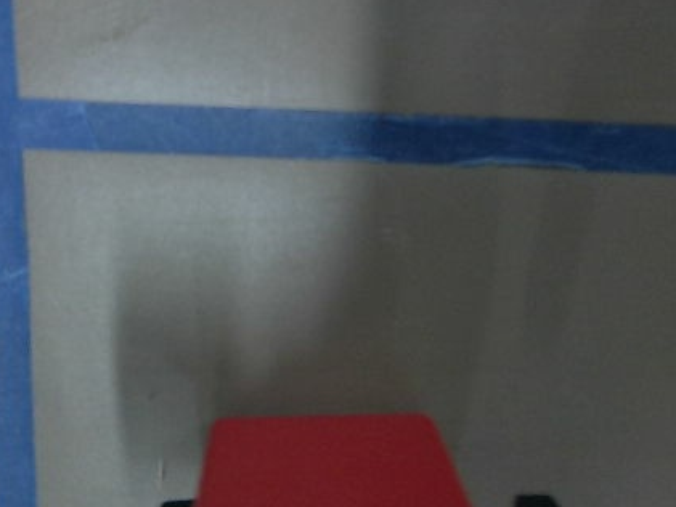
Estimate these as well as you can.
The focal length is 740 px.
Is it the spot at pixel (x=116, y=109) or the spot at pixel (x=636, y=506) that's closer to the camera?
The spot at pixel (x=116, y=109).
